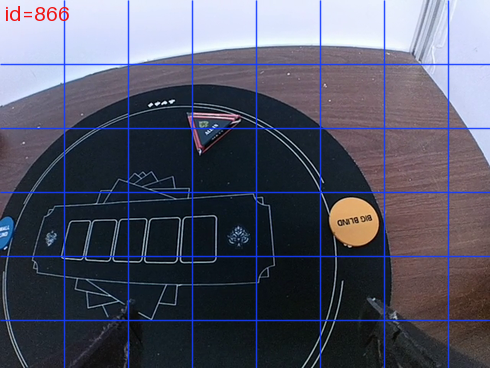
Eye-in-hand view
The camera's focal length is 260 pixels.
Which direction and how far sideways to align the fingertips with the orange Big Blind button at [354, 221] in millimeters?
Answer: 94mm right
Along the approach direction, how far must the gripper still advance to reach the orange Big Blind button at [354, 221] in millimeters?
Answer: about 127mm
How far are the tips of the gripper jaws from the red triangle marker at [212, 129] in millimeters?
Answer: about 238mm
